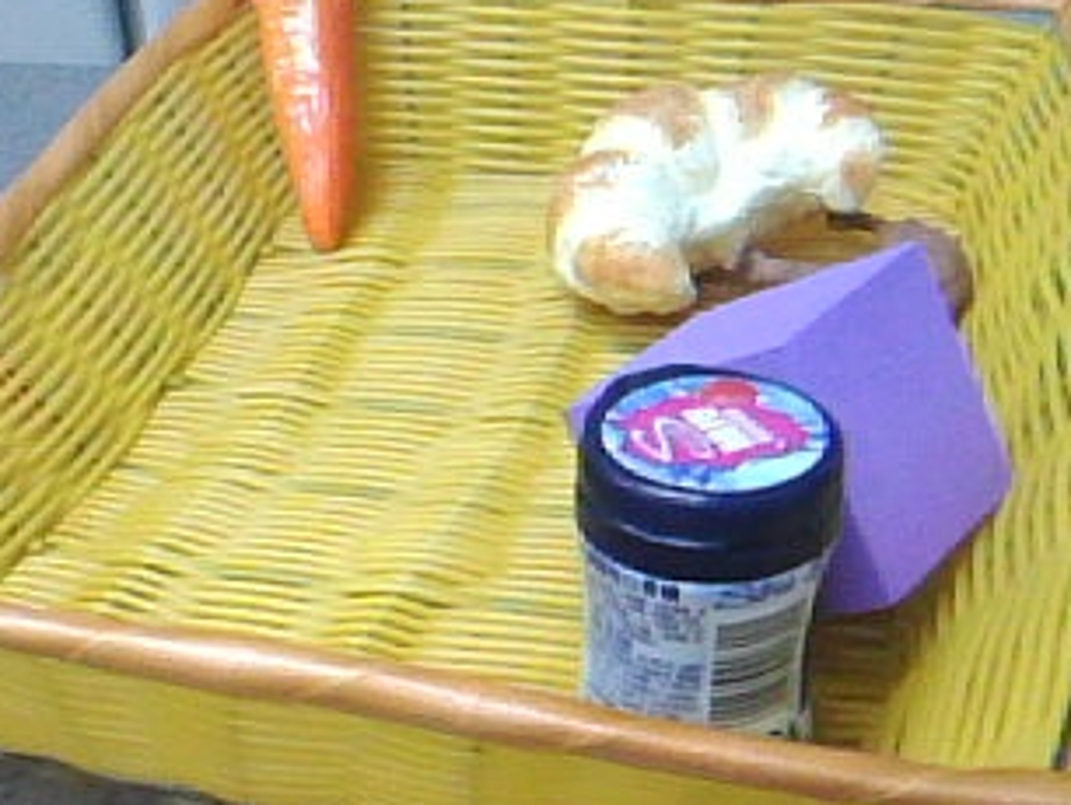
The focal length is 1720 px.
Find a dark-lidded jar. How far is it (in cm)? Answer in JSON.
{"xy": [705, 463], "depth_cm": 30.7}
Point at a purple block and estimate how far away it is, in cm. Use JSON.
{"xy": [859, 334], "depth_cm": 35.5}
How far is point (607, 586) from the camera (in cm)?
32.2
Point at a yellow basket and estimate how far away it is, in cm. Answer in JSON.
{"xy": [152, 491], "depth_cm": 46.3}
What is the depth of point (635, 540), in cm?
30.9
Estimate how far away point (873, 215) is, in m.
0.560
